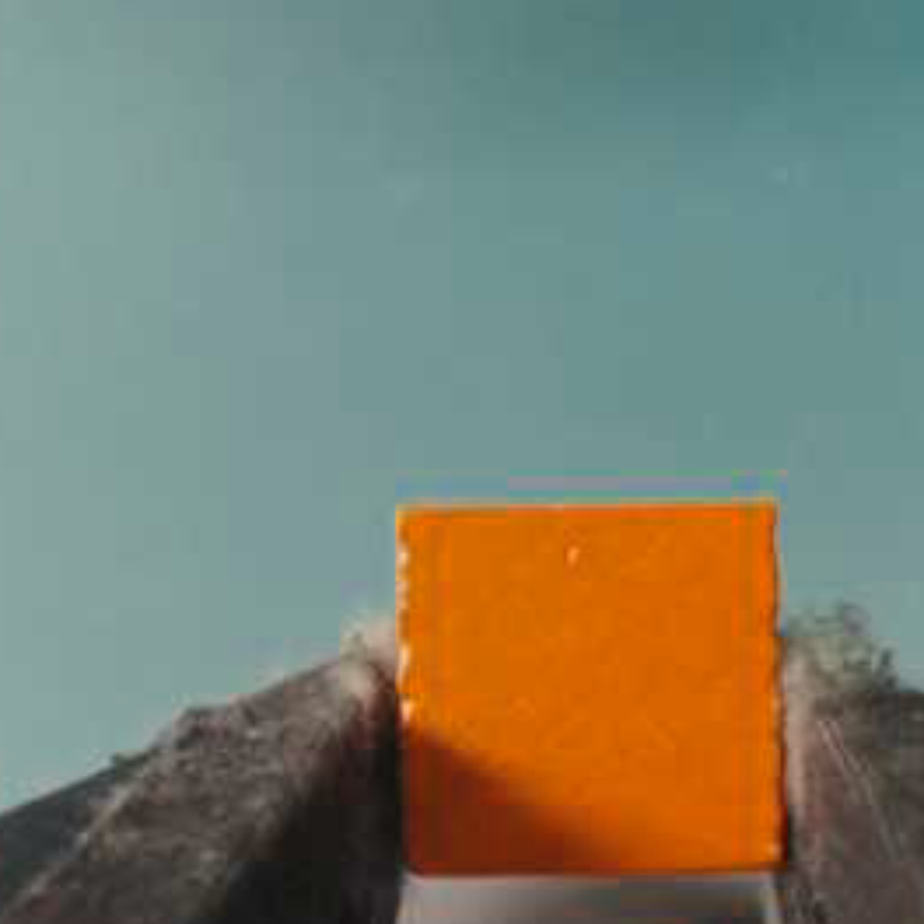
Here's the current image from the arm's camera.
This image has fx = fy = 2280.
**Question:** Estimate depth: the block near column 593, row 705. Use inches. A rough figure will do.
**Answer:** 6

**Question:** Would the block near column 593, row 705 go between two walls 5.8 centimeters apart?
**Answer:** Yes

